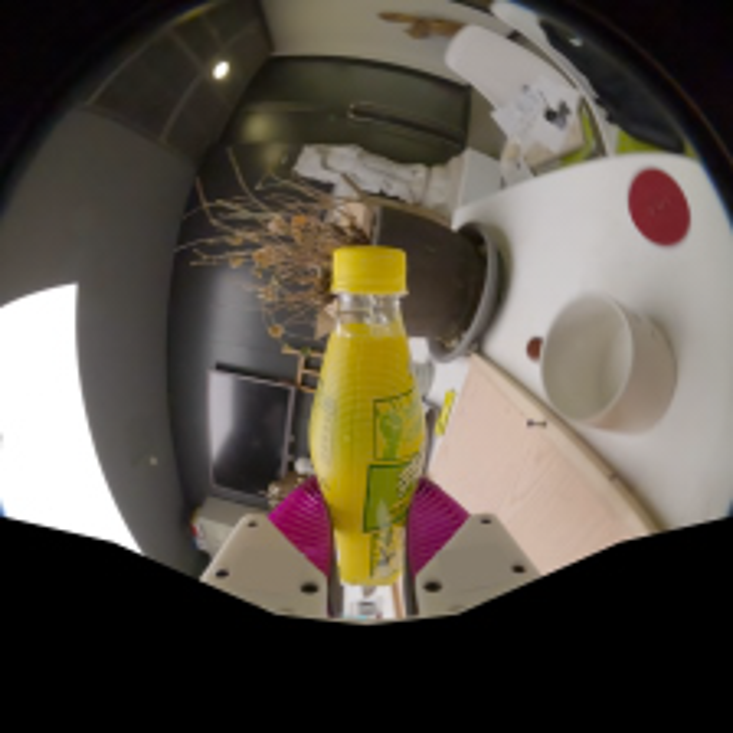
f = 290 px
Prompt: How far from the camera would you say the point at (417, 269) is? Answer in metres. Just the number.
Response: 0.390

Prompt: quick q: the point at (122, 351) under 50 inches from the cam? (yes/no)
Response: No

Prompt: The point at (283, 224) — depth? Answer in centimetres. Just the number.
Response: 46.9

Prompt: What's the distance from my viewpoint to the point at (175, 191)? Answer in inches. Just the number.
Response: 71.7

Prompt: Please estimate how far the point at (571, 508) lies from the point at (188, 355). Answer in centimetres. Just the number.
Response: 314.1

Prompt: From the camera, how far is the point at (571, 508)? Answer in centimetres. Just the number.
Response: 18.8

